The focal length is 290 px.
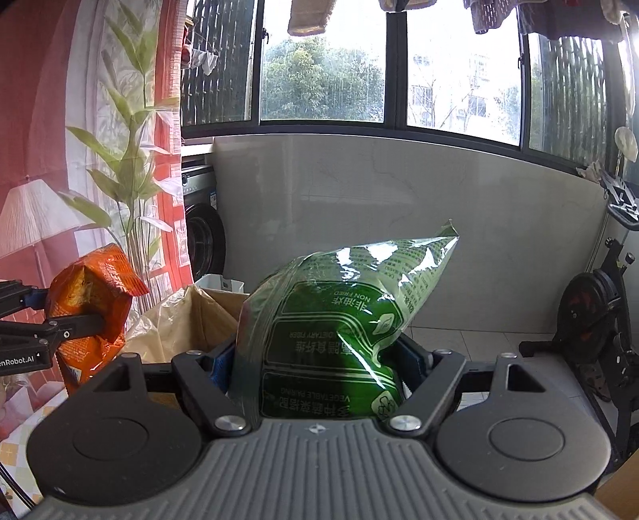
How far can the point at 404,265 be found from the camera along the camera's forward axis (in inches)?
4.49

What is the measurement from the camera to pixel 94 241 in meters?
0.54

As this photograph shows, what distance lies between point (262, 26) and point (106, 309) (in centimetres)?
170.6

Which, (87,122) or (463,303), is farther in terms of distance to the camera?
(463,303)

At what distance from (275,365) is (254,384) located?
0.01 meters

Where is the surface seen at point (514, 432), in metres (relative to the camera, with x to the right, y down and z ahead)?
(0.042, 0.036, 0.045)

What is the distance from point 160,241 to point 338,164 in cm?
90.3

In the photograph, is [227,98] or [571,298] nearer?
[571,298]

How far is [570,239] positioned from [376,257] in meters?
1.80

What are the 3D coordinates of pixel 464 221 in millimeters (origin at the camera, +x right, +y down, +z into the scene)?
(727, -215, 1338)

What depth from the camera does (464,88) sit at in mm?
1218

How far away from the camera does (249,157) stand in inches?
55.85

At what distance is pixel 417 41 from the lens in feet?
3.81

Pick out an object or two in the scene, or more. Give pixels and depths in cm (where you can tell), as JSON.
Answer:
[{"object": "green snack bag", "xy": [331, 332], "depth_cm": 9.2}, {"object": "white bin", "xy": [222, 283]}, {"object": "exercise bike", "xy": [595, 303]}, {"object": "washing machine", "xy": [203, 223], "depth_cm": 134.1}, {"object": "cardboard box", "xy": [211, 315], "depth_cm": 46.0}]

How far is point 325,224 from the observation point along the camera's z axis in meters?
1.48

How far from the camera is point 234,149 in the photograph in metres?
1.42

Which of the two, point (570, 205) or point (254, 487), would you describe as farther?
point (570, 205)

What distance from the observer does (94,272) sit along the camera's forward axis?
0.589 feet
